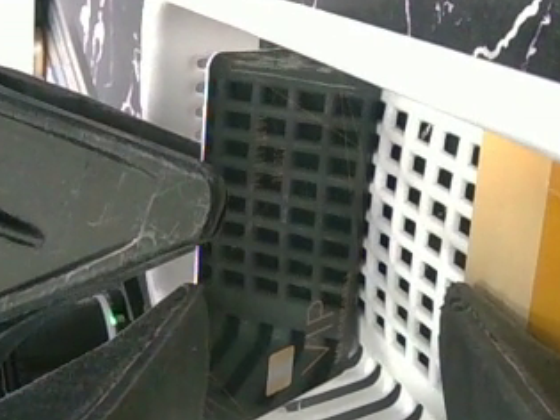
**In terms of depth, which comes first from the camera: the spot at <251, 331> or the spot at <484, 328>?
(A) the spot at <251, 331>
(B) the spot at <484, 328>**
(B)

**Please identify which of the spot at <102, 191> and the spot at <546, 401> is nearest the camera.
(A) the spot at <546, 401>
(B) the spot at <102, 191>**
(A)

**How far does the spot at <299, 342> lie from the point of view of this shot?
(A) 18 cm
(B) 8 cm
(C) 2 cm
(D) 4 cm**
(A)

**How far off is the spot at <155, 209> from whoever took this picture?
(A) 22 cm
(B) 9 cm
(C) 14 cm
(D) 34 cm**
(C)

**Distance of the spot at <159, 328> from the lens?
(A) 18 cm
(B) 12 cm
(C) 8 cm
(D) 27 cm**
(B)

